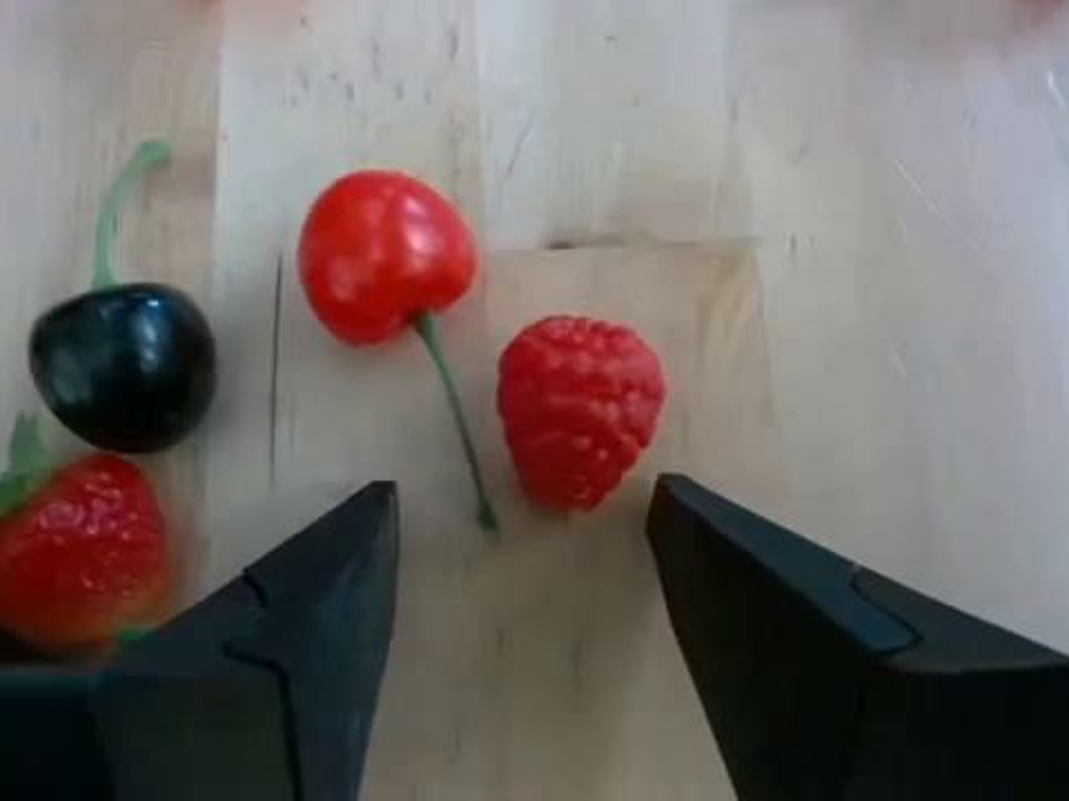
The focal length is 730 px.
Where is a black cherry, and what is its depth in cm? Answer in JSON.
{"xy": [123, 363], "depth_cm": 10.0}
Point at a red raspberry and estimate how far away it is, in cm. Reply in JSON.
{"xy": [580, 410], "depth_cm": 9.5}
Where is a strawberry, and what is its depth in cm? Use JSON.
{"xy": [67, 546], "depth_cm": 9.9}
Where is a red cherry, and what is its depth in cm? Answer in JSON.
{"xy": [386, 252], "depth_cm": 10.2}
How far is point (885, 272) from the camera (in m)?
0.11
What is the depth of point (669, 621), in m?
0.11
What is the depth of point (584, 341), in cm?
9.7
